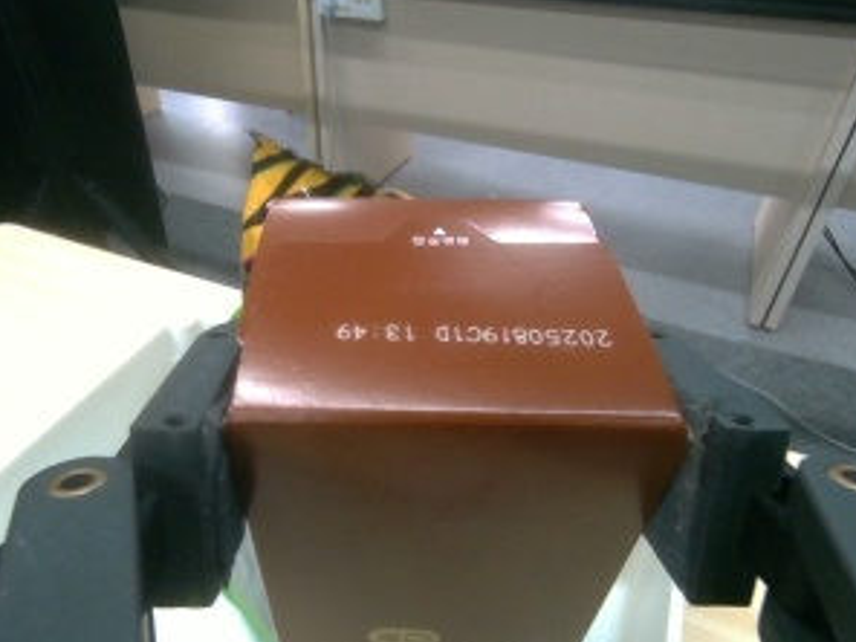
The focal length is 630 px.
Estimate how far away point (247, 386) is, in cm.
7.6
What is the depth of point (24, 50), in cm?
126.2
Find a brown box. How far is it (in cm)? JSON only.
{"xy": [461, 435], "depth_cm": 7.3}
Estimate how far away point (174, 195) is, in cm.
203.3
